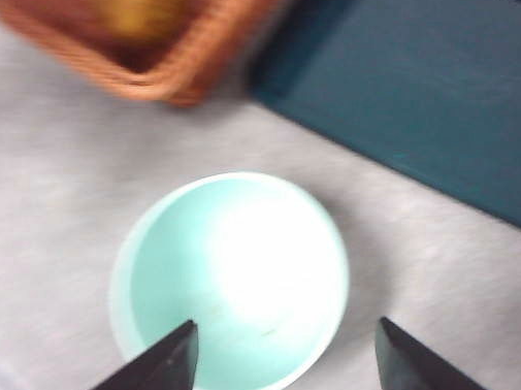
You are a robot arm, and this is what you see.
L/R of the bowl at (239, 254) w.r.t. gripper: Left.
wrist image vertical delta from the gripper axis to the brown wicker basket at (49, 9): 9.6 centimetres up.
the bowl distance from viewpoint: 30.0 centimetres.
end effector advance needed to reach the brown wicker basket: 30.5 centimetres.
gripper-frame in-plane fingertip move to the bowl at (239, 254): 3.0 centimetres left, 5.6 centimetres down.
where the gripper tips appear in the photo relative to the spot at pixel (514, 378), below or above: Above.
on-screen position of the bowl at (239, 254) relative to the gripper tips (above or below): Above.
